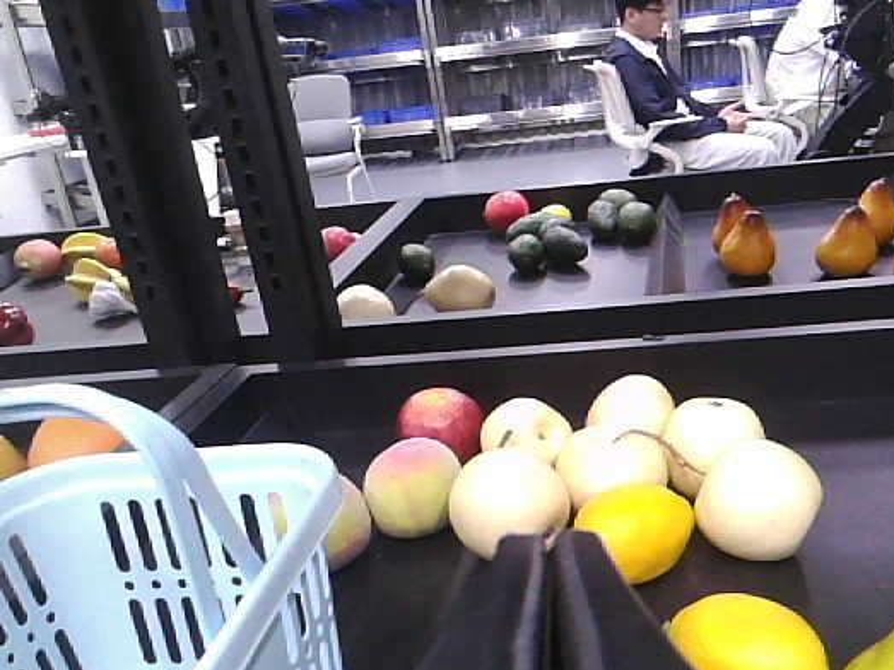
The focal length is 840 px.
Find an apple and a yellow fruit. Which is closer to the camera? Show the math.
Apple: at (441, 414), depth ≈ 70.9 cm
Yellow fruit: at (643, 522), depth ≈ 54.8 cm
Depths: 54.8 < 70.9
Closer: yellow fruit
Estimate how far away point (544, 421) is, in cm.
67.8
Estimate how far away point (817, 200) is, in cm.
150.2
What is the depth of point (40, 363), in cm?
97.3
